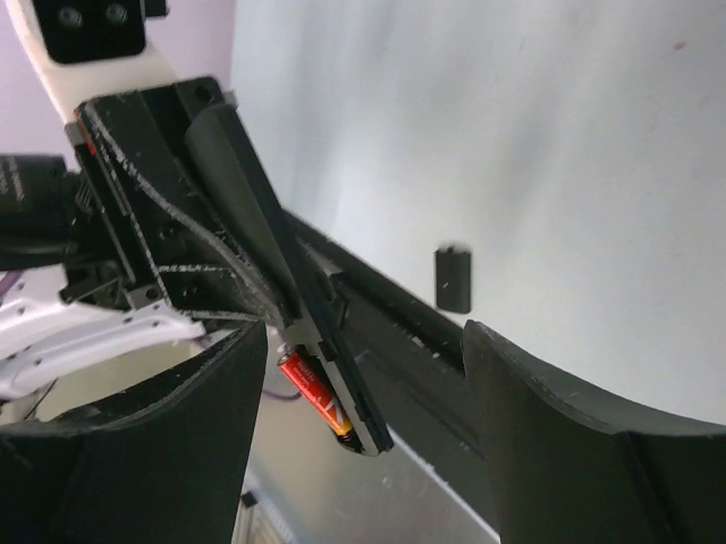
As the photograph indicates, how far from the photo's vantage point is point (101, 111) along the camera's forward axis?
0.18 m

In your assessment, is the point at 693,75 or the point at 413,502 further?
the point at 413,502

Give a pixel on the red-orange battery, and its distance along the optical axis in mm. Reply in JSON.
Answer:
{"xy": [312, 392], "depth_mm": 185}

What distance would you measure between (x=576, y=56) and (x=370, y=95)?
21.0 cm

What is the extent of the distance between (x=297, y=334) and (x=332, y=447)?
47.1 centimetres

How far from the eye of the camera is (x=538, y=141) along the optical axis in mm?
332

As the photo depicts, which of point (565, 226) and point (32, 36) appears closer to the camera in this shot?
point (32, 36)

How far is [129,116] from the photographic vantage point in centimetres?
18.2

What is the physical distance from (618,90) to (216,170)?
0.869 ft

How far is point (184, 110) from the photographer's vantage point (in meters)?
0.20

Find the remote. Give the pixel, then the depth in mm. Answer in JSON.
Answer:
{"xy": [346, 390], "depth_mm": 175}

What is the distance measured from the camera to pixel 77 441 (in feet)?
0.17

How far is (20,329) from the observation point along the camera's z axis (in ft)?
1.09

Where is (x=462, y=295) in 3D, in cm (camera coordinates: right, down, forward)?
(8.5, 1.8, 39.9)

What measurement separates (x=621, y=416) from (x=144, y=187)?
0.587ft

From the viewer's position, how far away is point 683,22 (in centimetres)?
25.7

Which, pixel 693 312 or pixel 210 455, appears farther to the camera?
pixel 693 312

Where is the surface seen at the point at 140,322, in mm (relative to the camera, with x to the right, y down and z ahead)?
(-233, 49, 451)

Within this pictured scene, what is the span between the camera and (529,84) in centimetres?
33.0
